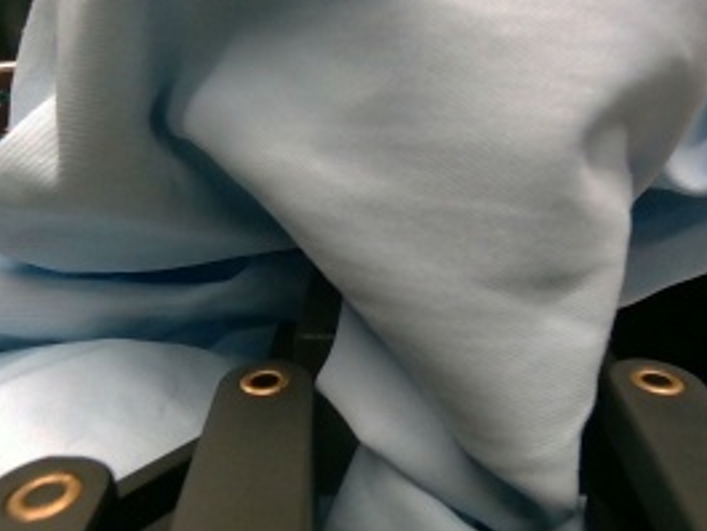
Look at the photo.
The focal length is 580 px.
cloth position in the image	column 446, row 180
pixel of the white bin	white bin not visible
